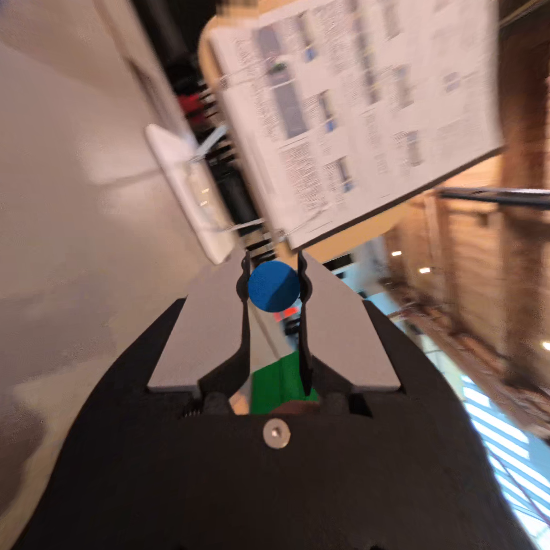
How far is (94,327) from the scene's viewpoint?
150 mm

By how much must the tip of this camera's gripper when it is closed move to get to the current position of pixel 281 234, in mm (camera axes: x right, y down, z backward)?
(10, -45, -186)

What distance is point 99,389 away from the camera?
62 millimetres

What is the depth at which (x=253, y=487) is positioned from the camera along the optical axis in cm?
4.2

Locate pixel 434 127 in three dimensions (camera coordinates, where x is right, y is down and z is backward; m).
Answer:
(0.260, -0.239, -0.376)

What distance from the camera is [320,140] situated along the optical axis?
0.33 m

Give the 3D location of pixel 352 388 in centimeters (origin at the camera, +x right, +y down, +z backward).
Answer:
(2.1, 3.1, -6.3)

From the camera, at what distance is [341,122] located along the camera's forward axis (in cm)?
33.3

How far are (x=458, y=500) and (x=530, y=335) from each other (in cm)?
482.2

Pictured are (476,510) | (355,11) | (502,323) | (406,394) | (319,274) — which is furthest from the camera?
(502,323)

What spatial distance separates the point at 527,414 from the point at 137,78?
209.95 inches

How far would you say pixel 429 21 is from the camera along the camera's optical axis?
0.34 meters

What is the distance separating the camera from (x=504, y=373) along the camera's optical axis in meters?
3.66

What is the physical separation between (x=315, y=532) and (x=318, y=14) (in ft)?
1.50

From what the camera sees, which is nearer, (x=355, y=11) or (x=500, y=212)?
(x=355, y=11)

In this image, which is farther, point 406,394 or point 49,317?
point 49,317

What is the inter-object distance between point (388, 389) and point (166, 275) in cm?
23.6

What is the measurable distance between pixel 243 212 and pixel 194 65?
1.05 metres

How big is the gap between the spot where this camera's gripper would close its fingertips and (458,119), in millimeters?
460

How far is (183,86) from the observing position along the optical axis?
1826 millimetres

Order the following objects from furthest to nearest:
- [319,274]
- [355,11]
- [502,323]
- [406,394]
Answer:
[502,323]
[355,11]
[319,274]
[406,394]

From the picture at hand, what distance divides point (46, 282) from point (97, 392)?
0.372ft

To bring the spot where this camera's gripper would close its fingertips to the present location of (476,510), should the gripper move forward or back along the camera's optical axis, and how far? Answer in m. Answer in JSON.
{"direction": "back", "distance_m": 0.112}

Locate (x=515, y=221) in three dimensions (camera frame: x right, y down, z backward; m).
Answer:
(2.855, -0.637, -2.737)

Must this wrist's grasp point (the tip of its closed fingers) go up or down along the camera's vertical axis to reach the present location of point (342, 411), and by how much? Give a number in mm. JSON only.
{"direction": "down", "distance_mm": 48}

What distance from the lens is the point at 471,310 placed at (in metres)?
4.28

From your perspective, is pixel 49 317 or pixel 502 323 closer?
pixel 49 317
